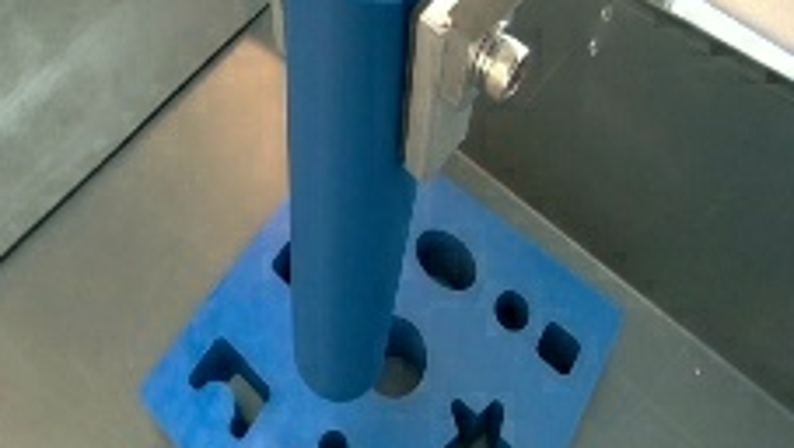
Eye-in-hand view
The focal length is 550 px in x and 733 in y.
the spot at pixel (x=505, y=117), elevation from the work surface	0.050 m
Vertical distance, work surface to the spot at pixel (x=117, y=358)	0.000 m
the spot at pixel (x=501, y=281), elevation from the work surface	0.049 m
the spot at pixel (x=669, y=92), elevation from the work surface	0.125 m
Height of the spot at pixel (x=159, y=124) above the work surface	0.000 m
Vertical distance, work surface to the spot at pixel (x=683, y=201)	0.075 m
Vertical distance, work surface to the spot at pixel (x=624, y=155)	0.078 m
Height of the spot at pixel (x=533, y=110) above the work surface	0.069 m
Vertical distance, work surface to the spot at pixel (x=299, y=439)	0.049 m
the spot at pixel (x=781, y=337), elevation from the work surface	0.038 m
